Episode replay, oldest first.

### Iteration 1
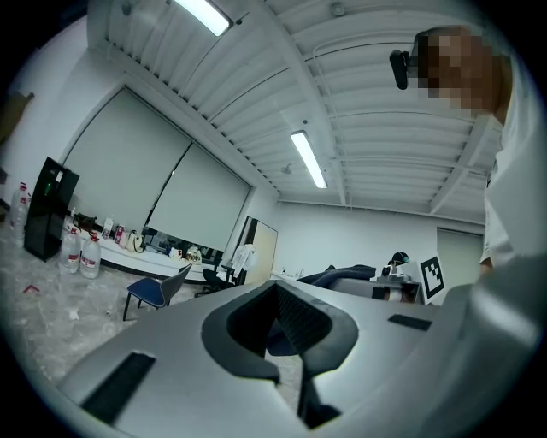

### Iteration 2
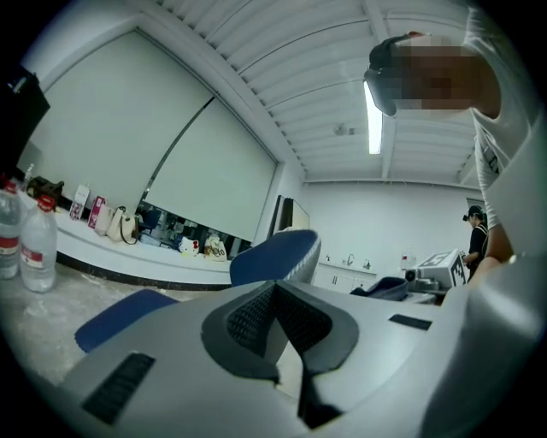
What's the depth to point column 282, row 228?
7.6 ft.

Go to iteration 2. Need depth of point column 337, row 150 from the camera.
7.6 ft.

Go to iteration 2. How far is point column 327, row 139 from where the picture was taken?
7.0 ft.

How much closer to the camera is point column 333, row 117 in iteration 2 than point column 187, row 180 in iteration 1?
1.5 ft.

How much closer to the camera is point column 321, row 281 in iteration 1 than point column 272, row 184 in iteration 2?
8.0 ft.

